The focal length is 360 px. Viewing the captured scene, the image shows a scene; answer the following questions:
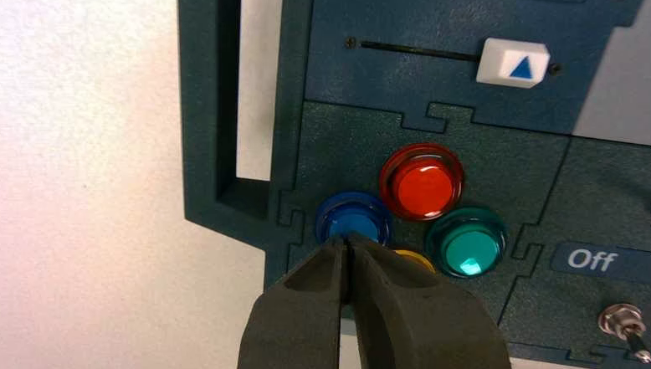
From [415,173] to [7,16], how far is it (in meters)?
0.253

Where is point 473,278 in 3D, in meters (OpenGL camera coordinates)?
(0.064, -0.040, -0.156)

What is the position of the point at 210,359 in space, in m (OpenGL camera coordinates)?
(-0.098, -0.150, -0.307)

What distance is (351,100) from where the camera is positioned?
131 millimetres

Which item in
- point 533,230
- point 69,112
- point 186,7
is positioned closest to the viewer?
point 186,7

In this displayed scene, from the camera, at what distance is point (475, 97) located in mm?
128

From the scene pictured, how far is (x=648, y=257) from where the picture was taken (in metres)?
0.147

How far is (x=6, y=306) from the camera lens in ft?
0.989

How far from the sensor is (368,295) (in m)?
0.109

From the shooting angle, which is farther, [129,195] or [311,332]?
[129,195]

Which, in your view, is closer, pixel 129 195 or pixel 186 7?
pixel 186 7

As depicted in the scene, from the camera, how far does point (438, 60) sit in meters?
0.124

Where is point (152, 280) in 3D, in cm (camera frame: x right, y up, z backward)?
(-13.4, -7.5, -27.9)

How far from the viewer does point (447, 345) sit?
0.228 feet

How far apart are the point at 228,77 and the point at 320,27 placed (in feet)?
0.135

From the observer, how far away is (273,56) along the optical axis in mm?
209

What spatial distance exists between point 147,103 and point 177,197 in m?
0.066

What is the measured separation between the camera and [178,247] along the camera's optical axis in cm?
26.5

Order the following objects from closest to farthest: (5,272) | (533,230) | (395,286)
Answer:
(395,286) → (533,230) → (5,272)

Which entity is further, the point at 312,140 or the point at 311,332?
the point at 312,140

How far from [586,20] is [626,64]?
0.021m

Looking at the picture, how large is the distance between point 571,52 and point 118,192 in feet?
0.874

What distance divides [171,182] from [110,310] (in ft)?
0.448
